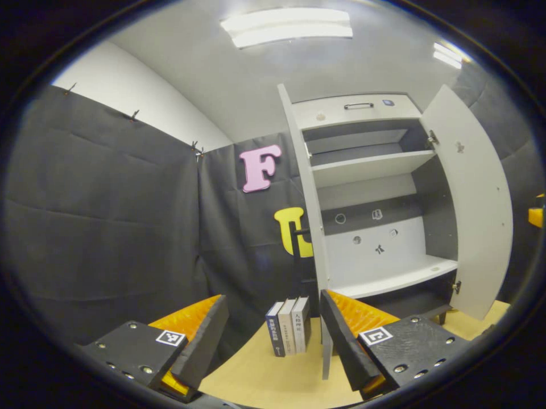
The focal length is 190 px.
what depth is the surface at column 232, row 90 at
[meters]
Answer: about 1.802 meters
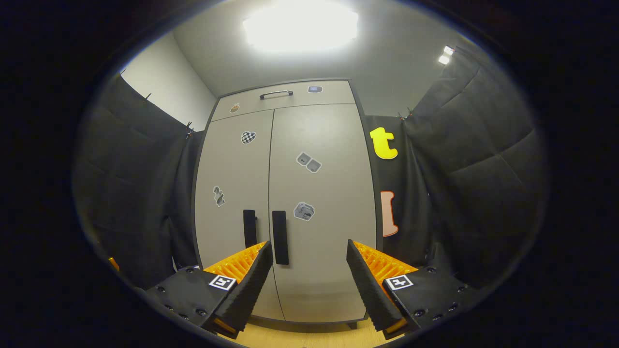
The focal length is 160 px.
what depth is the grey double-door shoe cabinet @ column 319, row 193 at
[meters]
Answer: about 0.347 meters
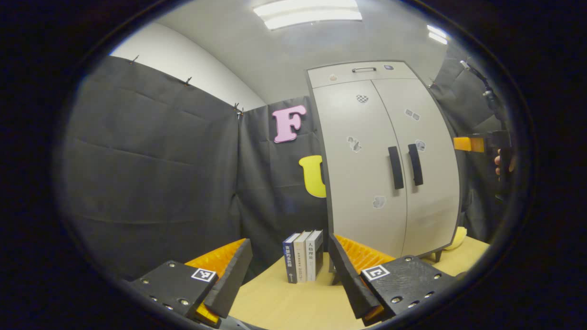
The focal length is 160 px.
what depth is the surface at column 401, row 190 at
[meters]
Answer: about 0.402 meters
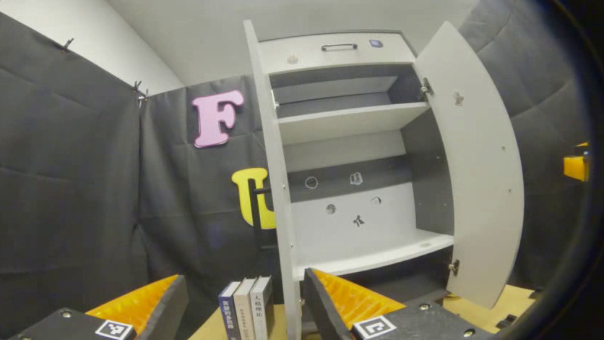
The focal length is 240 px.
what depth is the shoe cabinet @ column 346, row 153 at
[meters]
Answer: about 0.890 meters
